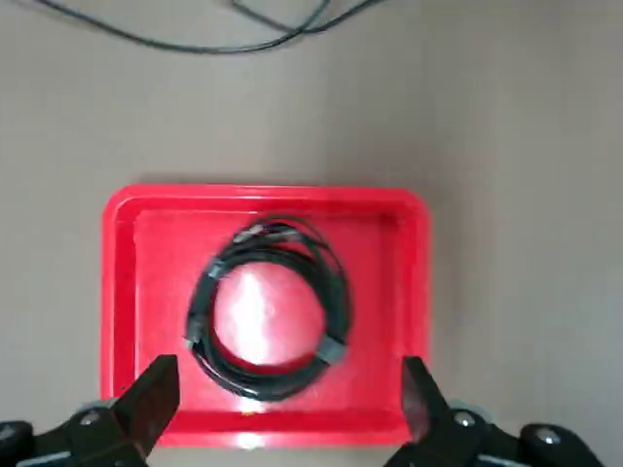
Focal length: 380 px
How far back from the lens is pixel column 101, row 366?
372 mm
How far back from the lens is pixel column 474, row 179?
424 mm
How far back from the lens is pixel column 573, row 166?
426 mm
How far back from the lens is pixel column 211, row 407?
409 mm
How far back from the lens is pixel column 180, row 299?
418 mm
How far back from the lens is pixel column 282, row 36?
417 mm
